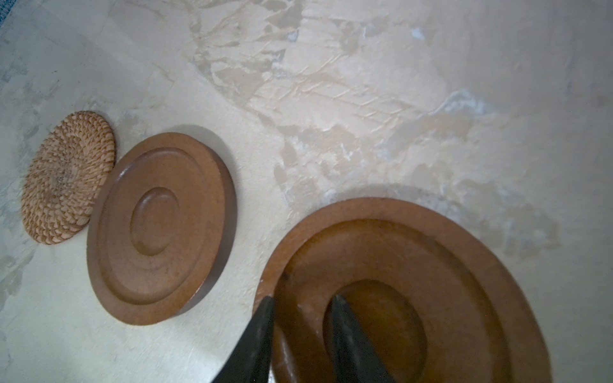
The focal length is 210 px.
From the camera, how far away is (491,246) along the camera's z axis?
0.294 feet

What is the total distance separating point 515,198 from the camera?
9.1cm

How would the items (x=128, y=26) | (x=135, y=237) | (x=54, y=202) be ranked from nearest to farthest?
(x=135, y=237)
(x=54, y=202)
(x=128, y=26)

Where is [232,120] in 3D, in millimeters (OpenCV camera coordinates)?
(-47, -42, 144)

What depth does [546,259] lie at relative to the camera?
84 mm

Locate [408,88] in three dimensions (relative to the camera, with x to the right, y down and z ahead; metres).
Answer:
(0.056, -0.049, 0.114)

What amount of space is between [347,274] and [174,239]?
10.2 centimetres

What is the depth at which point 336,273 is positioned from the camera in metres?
0.097

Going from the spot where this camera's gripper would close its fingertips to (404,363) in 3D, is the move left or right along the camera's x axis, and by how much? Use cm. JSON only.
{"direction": "right", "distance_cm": 4.1}

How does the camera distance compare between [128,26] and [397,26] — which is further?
[128,26]

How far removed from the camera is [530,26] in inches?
4.05

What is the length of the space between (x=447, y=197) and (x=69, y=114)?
31.7 cm

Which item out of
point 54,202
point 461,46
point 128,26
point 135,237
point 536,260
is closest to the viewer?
point 536,260

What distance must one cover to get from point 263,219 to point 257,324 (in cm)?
5.5

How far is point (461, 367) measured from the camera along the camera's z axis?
0.078 metres

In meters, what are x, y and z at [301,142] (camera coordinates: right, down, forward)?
(-0.001, -0.025, 0.126)

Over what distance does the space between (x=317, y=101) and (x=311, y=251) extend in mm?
81

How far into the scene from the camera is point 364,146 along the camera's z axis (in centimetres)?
11.5

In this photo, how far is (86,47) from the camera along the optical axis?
0.223 m

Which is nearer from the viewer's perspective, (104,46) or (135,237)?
(135,237)

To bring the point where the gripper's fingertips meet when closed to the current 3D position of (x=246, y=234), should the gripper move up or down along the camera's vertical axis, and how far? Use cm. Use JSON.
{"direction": "up", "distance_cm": 2.6}

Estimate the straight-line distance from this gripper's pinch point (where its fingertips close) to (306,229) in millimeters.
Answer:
33

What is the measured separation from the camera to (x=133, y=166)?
0.491 ft

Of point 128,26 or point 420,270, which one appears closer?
point 420,270

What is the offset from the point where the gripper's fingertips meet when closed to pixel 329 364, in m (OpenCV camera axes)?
(0.012, 0.019, -0.003)

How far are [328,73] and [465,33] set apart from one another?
2.82 inches

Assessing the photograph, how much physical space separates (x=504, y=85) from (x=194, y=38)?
0.207 m
